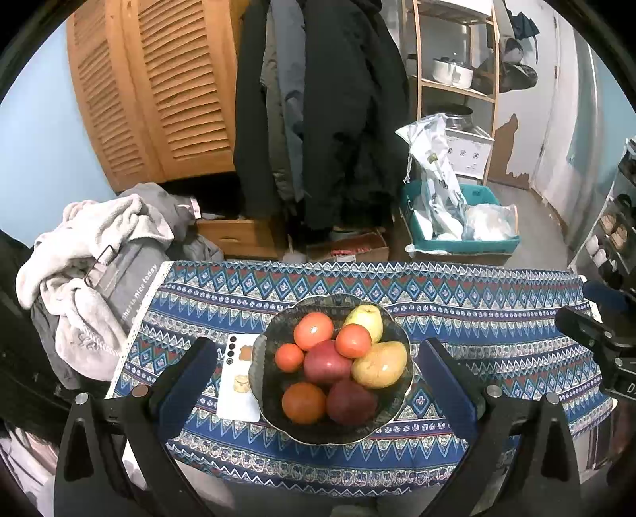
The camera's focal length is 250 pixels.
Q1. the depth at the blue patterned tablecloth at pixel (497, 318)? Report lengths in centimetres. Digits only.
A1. 38.2

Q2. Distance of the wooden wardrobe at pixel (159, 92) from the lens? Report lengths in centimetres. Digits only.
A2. 47.9

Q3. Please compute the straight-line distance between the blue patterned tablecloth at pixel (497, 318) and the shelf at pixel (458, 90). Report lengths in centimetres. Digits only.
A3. 68.8

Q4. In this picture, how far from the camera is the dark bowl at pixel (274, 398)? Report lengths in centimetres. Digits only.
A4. 33.0

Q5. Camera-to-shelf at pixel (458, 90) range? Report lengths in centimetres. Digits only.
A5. 52.3

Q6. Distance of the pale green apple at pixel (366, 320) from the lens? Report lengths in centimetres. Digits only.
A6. 33.7

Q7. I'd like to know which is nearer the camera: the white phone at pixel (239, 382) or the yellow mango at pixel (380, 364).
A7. yellow mango

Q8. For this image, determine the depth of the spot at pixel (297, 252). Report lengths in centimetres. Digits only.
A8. 100.5

